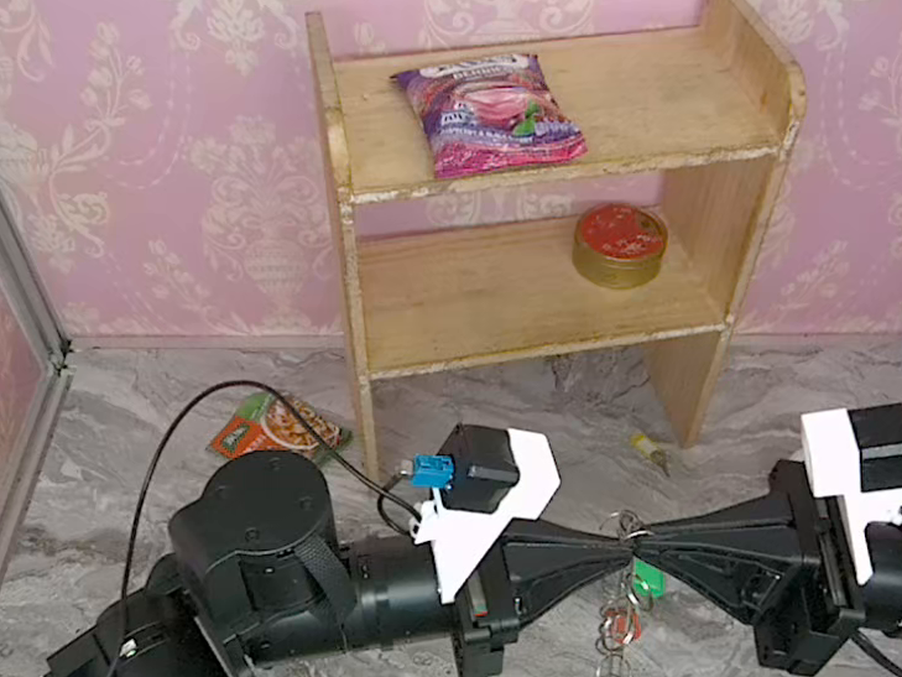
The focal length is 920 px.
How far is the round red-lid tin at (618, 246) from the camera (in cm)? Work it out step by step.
True size ≈ 9.8 cm
Edges: (575, 232), (662, 261)
Size in pixels = √((662 - 575)² + (261 - 232)²) = 92 px
Distance from the camera = focal length · true size / size in pixels = 920 · 9.8 / 92 = 98.0 cm
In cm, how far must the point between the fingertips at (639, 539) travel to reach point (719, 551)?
4.2
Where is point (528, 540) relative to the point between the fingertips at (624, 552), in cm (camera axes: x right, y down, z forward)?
-5.4, -1.0, -2.4
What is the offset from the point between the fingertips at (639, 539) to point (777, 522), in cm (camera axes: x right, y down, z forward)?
6.8, -1.1, -1.9
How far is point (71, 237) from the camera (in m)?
1.151
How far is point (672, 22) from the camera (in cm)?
93.6
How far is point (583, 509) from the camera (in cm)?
106.1
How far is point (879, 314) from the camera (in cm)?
125.2
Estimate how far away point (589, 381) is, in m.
1.193
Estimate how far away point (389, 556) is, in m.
0.465
